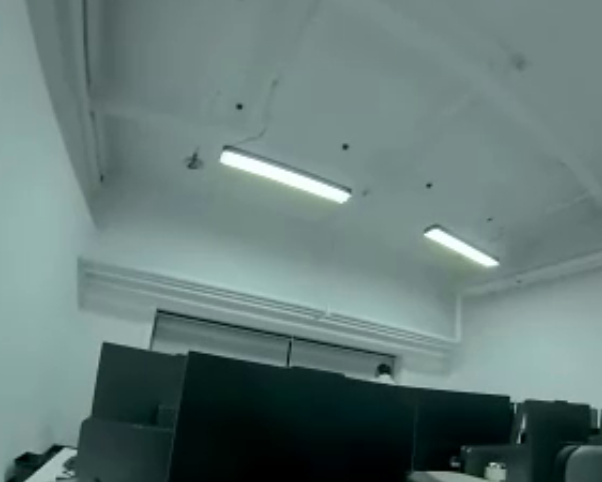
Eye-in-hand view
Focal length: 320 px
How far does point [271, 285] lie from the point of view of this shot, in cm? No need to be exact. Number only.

394

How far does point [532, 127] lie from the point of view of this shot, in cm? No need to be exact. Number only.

256

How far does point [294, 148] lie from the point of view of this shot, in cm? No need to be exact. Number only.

341

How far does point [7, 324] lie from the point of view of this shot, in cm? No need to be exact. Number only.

152

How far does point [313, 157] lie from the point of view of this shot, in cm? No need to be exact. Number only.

350

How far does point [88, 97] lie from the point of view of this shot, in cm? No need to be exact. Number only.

251

